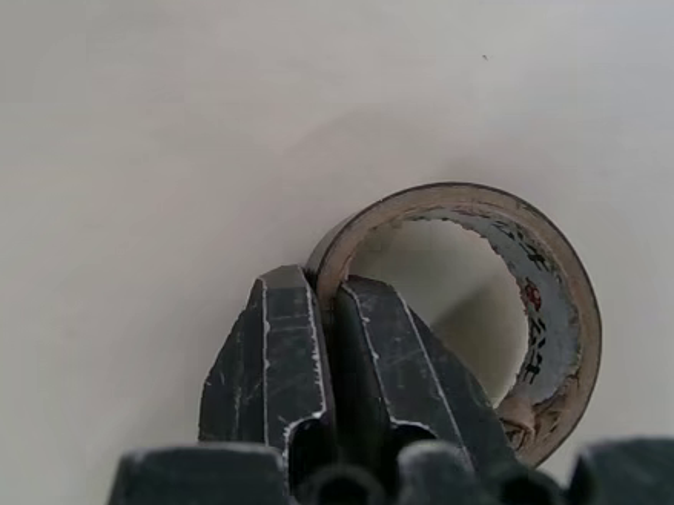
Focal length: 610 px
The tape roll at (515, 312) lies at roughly 118 mm from the camera.
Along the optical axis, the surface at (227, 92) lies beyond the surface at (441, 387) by 45 mm.
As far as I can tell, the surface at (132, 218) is 108 mm from the camera.
